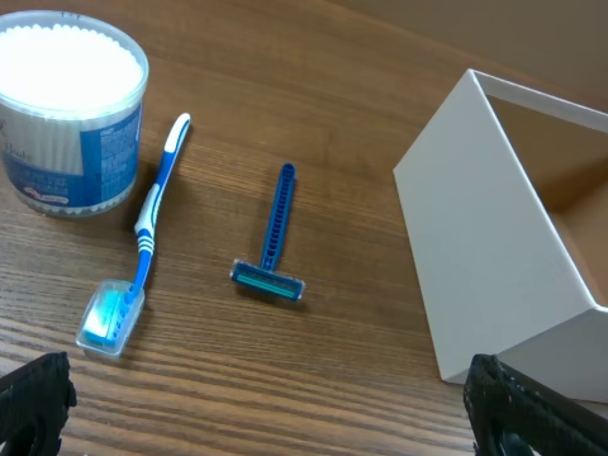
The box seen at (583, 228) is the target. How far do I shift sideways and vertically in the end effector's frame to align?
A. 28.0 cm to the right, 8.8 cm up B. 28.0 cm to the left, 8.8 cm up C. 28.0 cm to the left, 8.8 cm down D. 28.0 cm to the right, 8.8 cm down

D. 28.0 cm to the right, 8.8 cm down

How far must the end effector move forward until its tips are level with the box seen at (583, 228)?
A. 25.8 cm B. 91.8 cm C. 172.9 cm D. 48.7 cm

A. 25.8 cm

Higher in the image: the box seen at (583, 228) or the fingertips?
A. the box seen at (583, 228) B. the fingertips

A. the box seen at (583, 228)

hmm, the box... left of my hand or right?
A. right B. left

A. right

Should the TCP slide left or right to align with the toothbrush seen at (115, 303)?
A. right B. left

B. left

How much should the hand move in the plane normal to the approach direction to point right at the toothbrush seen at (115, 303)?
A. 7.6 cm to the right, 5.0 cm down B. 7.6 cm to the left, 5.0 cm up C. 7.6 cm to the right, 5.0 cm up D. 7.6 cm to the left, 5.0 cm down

D. 7.6 cm to the left, 5.0 cm down

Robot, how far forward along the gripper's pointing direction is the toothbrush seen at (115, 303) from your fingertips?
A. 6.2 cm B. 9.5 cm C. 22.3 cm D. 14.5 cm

B. 9.5 cm

